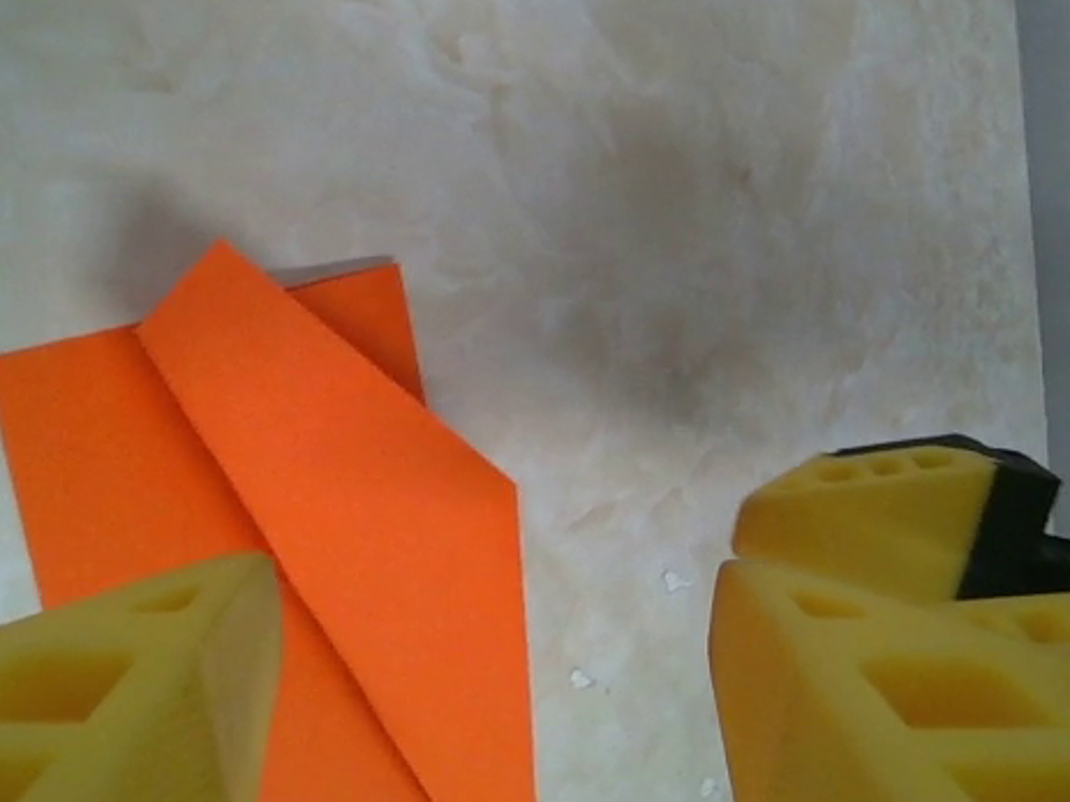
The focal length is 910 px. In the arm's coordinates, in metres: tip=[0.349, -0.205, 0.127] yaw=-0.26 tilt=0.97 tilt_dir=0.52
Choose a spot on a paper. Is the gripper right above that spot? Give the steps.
Paper: pixel (285, 484)
Where the gripper would land: (68, 518)
Offset right in the image ≈ 0.039 m
Offset up in the image ≈ 0.006 m
Image right, in the arm's axes = (cos(yaw), sin(yaw)) = (cos(-0.26), sin(-0.26)) = (0.966, -0.257)
Image up, in the arm's axes = (-sin(yaw), cos(yaw)) = (0.257, 0.966)
Move = offset right · image right + offset up · image up = 0.039 · (0.966, -0.257) + 0.006 · (0.257, 0.966) = (0.039, -0.004) m
New position = tip + move = (0.349, -0.205) + (0.039, -0.004) = (0.388, -0.209) m
Distance to move = √(0.039² + (-0.004)²) = 0.039 m
Lined up (within 0.02 m)? 0.039 ≥ 0.02, so no
